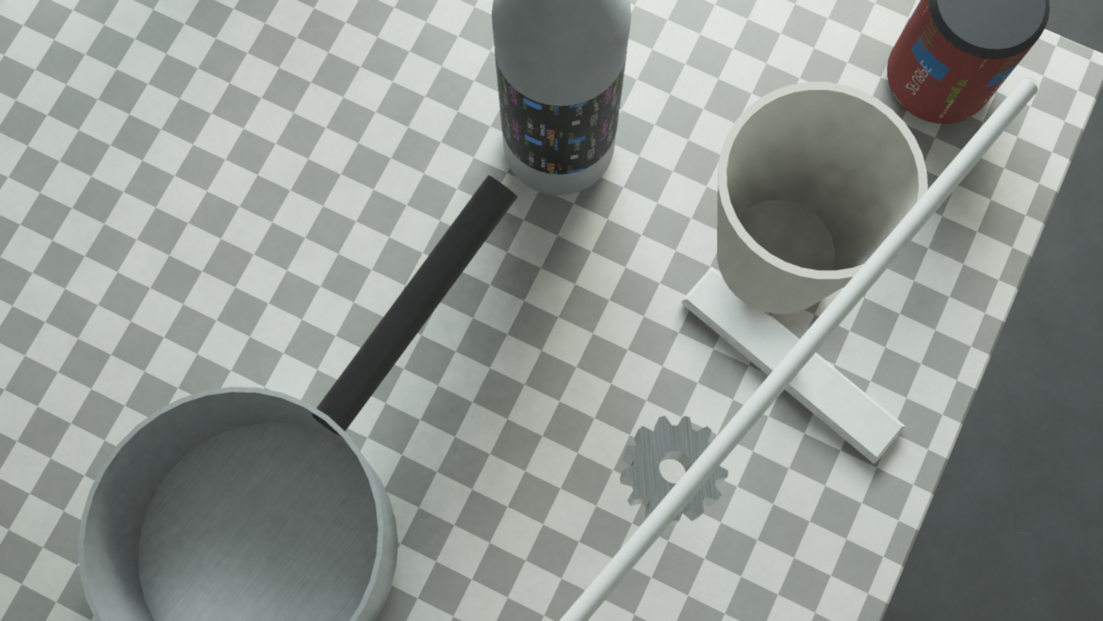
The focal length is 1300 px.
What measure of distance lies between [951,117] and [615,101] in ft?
0.829

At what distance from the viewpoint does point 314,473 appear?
0.827 metres

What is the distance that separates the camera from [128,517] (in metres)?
0.791

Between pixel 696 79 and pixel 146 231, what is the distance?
0.387 meters

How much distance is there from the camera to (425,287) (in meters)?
0.746

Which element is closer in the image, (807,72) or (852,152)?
(852,152)

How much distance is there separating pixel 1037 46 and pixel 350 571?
1.919 ft

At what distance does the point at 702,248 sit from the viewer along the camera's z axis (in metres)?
0.868

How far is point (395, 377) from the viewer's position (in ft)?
2.777

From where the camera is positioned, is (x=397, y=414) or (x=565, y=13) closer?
(x=565, y=13)

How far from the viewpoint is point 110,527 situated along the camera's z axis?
766 millimetres

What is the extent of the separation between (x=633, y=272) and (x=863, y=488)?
20.3cm

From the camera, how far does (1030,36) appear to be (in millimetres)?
787

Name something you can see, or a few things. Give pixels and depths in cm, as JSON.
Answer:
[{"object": "can", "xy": [961, 53], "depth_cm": 79.3}, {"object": "pot", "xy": [264, 485], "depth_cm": 82.5}]

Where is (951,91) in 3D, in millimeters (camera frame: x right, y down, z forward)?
(257, -141, 839)

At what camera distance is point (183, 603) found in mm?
806

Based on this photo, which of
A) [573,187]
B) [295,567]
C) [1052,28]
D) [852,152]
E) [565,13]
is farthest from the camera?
[1052,28]

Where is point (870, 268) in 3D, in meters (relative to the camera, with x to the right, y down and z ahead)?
(0.100, -0.013, 0.406)
